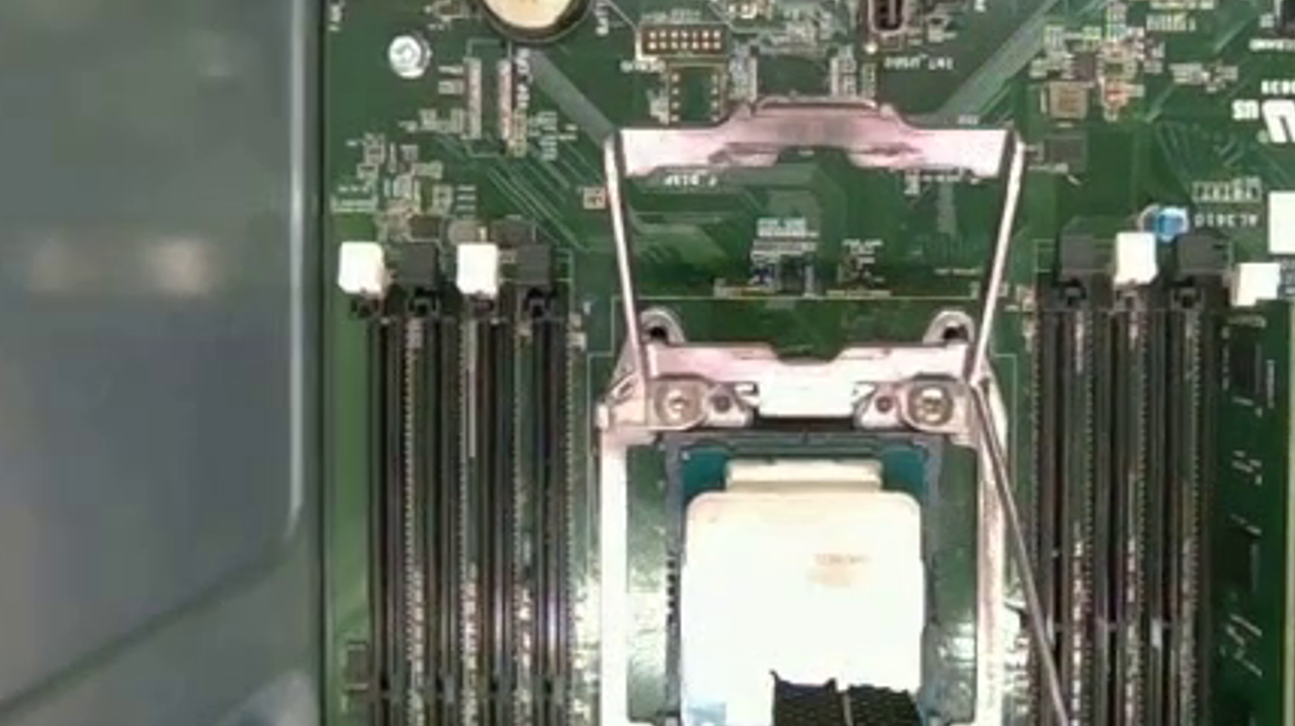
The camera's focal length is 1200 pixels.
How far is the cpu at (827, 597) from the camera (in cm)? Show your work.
Physical span ≈ 4.4 cm
Opposite edges: (682, 597), (924, 597)
Span in the image = 924 − 682 = 242 px
Depth = focal length × physical span / span in the image = 1200 × 4.4 / 242 = 21.8 cm
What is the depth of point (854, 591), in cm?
21.8
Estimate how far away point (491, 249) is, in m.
0.21
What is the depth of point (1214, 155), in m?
0.23
